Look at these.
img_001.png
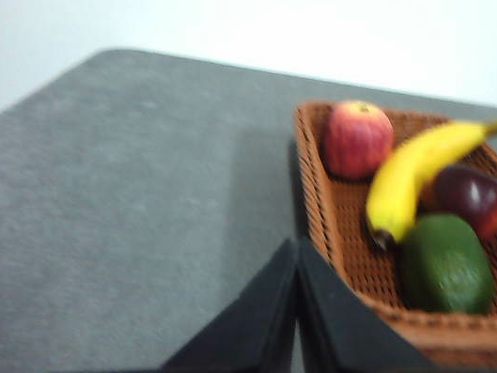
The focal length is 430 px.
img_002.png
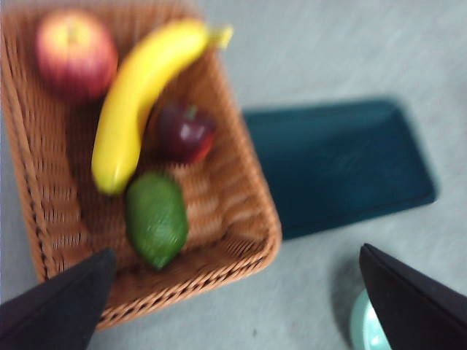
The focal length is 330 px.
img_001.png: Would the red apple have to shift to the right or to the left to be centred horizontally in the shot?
Left.
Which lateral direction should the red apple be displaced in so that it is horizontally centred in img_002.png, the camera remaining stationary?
Right.
